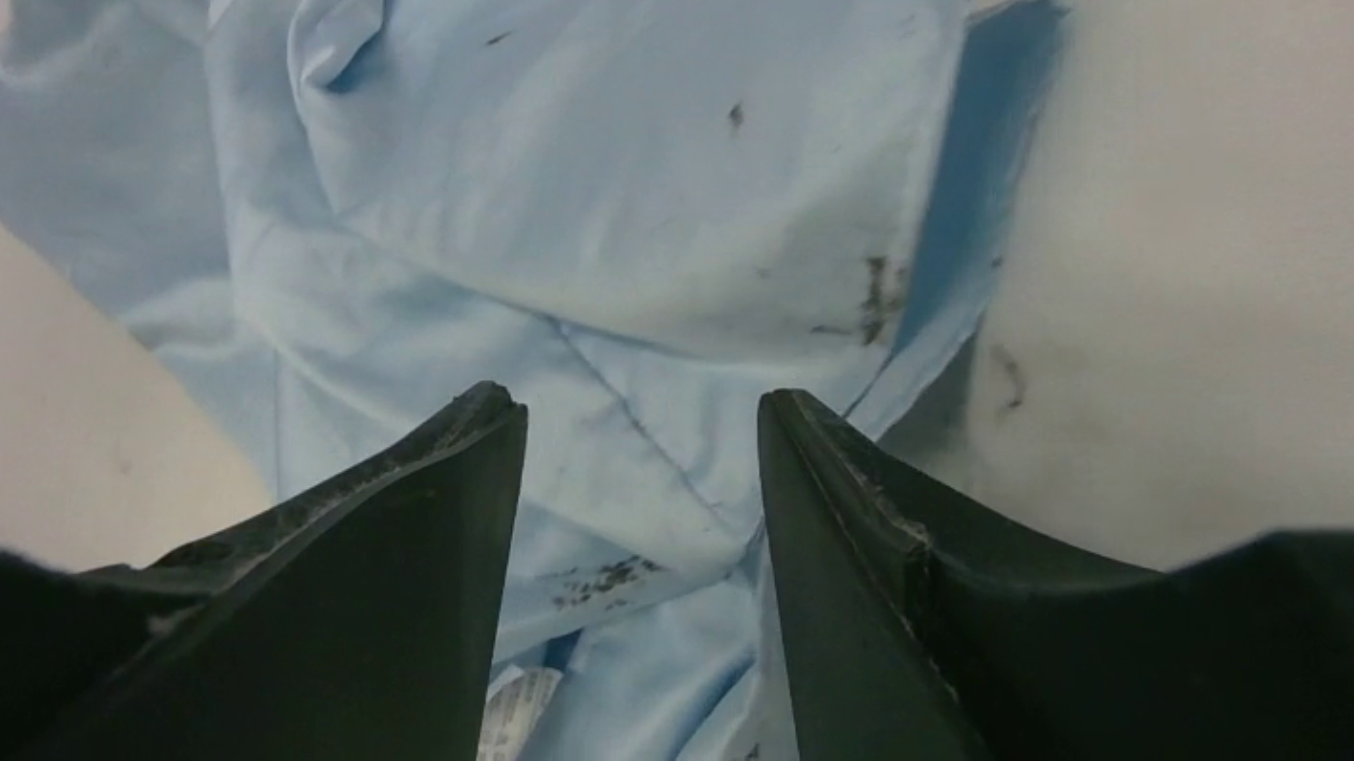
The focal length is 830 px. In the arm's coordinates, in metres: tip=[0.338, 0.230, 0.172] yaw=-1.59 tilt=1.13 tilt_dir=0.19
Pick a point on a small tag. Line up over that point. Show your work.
Small tag: at (521, 693)
Going straight down, the gripper lands at: (829, 441)
Gap right in the image ≈ -0.103 m
Gap up in the image ≈ -0.086 m
Image right, in the arm's axes = (cos(yaw), sin(yaw)) = (cos(-1.59), sin(-1.59)) = (-0.019, -1.000)
Image up, in the arm's axes = (-sin(yaw), cos(yaw)) = (1.000, -0.019)
Move = gap right × image right + gap up × image up = -0.103 × (-0.019, -1.000) + (-0.086) × (1.000, -0.019) = (-0.084, 0.105) m
Goal = tip + move = (0.338, 0.230) + (-0.084, 0.105) = (0.254, 0.335) m
Distance to move = √((-0.084)² + 0.105²) = 0.134 m
Lined up before the move (within 0.02 m)? 0.134 ≥ 0.02, so no
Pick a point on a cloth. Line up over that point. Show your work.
Cloth: at (442, 115)
Going straight down, the gripper lands at: (829, 441)
Gap right in the image ≈ -0.133 m
Gap up in the image ≈ 0.126 m
Image right, in the arm's axes = (cos(yaw), sin(yaw)) = (cos(-1.59), sin(-1.59)) = (-0.019, -1.000)
Image up, in the arm's axes = (-sin(yaw), cos(yaw)) = (1.000, -0.019)
Move = gap right × image right + gap up × image up = -0.133 × (-0.019, -1.000) + 0.126 × (1.000, -0.019) = (0.129, 0.131) m
Goal = tip + move = (0.338, 0.230) + (0.129, 0.131) = (0.467, 0.361) m
Distance to move = √(0.129² + 0.131²) = 0.184 m
Lined up before the move (within 0.02 m)? 0.184 ≥ 0.02, so no
